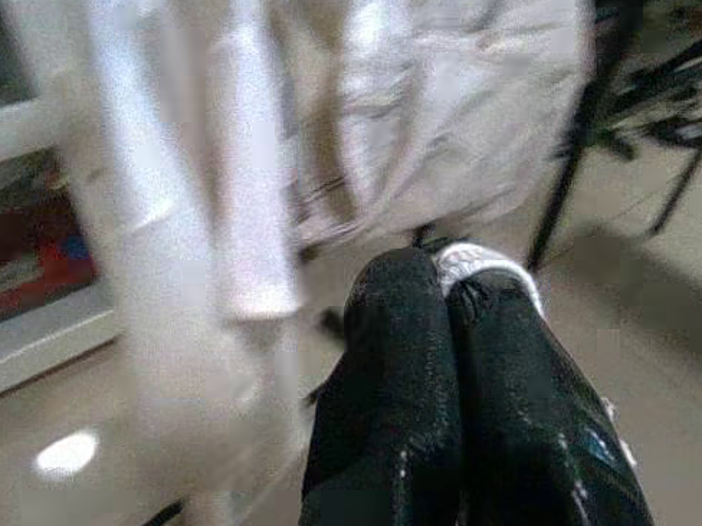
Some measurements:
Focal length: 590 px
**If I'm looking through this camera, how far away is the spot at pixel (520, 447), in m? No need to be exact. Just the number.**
0.06

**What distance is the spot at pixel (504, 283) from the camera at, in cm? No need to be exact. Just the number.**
8

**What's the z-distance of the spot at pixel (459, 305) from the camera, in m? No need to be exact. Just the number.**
0.08

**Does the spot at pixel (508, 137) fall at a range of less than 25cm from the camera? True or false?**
false

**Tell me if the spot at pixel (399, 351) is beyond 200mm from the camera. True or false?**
false

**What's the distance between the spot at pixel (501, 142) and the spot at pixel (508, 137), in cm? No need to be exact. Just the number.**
1

